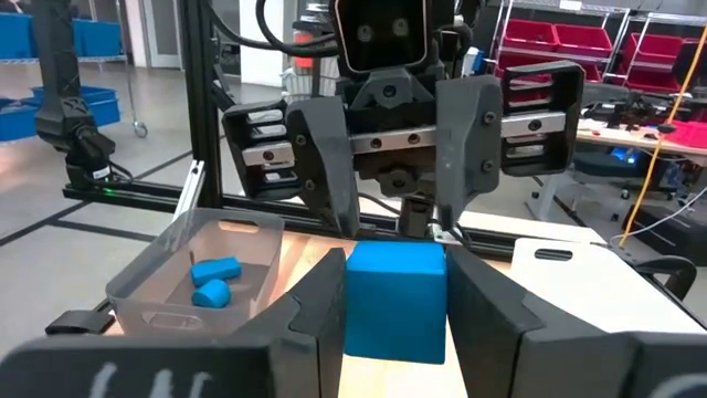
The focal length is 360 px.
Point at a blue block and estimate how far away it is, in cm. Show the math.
Location: (396, 270)
Edge pixels: (394, 360), (397, 243)
Apparent span = sqrt((397 - 394)^2 + (360 - 243)^2) = 117 px
Real span ≈ 3.6 cm
Depth = focal length * real span / apparent span = 360 * 3.6 / 117 = 11.1 cm
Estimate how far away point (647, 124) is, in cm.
222.3
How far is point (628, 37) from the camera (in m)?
3.489
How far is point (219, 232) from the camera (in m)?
0.512
